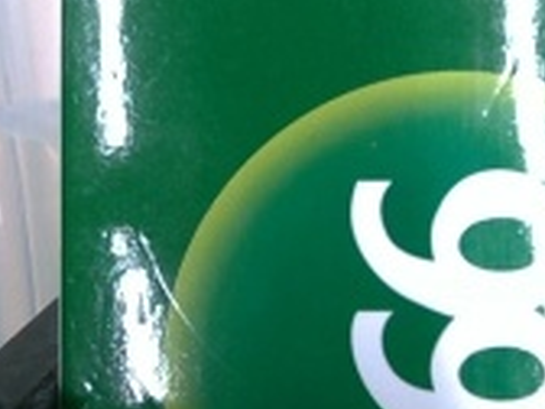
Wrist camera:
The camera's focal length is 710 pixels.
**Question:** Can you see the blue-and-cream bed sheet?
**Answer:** nope

**Question:** Quick one: depth of the green box at [455, 280]? Roughly is fine. Write "None" for anything that's not in the picture.
**Answer:** approximately 63 millimetres

